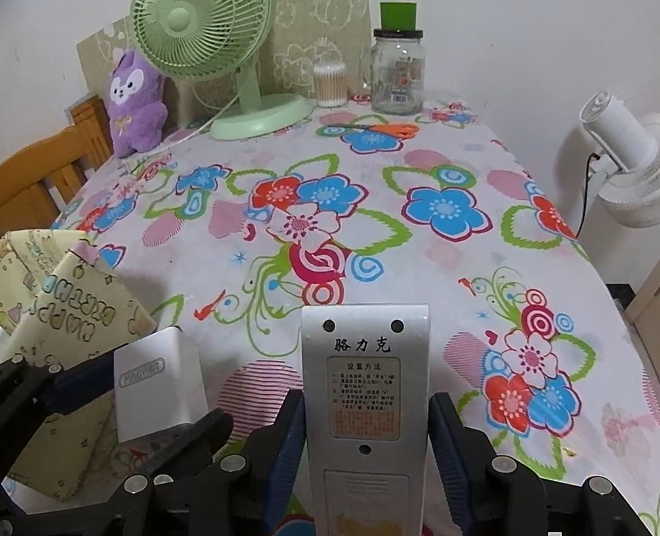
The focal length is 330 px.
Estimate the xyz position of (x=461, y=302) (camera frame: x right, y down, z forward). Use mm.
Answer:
(89, 22, 214)

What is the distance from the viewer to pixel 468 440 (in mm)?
77

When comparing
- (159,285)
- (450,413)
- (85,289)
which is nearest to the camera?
(450,413)

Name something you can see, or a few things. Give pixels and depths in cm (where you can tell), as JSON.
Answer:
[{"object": "purple plush toy", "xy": [136, 103], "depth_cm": 47.9}, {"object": "silver remote", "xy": [366, 411], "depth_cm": 10.2}, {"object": "glass jar", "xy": [399, 70]}, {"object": "green desk fan", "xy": [204, 21]}, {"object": "white fan", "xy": [642, 162]}]

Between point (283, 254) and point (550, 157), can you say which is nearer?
point (283, 254)

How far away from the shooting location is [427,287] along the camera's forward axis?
226 millimetres

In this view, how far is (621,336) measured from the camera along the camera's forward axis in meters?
0.17

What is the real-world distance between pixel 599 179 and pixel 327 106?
0.54 meters

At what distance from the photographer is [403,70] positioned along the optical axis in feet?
1.39

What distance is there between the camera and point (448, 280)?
229 mm

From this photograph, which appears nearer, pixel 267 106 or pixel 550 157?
pixel 267 106

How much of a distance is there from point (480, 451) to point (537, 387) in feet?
0.41

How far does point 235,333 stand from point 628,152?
69.5 centimetres

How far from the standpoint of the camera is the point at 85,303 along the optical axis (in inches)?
6.42

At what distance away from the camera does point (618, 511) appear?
0.04 m

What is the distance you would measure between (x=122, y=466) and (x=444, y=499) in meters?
0.20

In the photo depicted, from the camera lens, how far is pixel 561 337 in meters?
0.18

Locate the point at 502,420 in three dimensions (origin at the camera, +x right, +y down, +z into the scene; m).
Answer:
(0.094, 0.083, 0.152)
